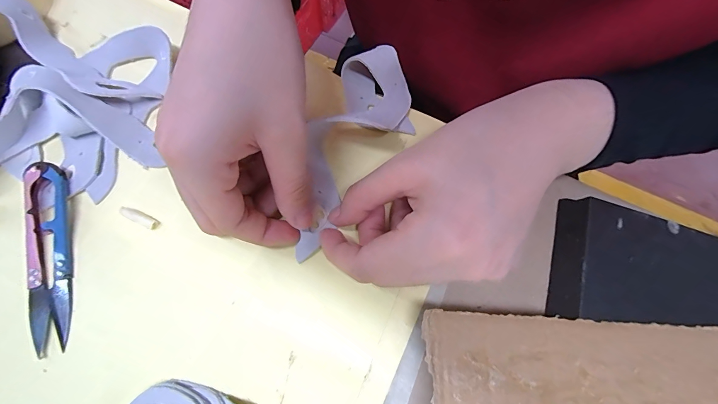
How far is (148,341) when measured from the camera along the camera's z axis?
17.5cm

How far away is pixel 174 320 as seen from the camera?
7.03 inches

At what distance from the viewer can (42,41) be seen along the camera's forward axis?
22.4 cm

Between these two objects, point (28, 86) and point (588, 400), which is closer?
point (588, 400)

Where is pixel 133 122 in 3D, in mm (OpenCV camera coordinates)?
(-143, -51, 210)

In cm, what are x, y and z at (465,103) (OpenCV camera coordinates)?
(9.3, -8.6, 28.9)

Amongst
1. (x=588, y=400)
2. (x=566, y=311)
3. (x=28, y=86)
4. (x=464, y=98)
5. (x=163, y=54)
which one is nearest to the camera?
(x=588, y=400)

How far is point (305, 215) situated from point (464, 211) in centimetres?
8.5

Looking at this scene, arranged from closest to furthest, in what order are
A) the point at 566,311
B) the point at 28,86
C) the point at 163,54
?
the point at 566,311, the point at 28,86, the point at 163,54

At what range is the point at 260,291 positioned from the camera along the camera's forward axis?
0.181 meters

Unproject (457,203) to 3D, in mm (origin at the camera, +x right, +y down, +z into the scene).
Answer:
(41, 0, 139)

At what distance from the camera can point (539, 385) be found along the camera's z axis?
14.6 cm

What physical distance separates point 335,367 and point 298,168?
0.102 metres

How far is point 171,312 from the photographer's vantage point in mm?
179

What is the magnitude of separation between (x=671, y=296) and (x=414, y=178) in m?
0.144

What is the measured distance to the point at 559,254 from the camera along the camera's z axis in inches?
7.52

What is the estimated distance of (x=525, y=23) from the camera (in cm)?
22.0

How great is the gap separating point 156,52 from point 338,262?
7.60 inches

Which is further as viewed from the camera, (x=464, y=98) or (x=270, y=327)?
(x=464, y=98)

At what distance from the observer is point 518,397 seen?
14.5 centimetres

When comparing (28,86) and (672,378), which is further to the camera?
(28,86)

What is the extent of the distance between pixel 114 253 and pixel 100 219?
23mm

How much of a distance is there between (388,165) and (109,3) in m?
0.246
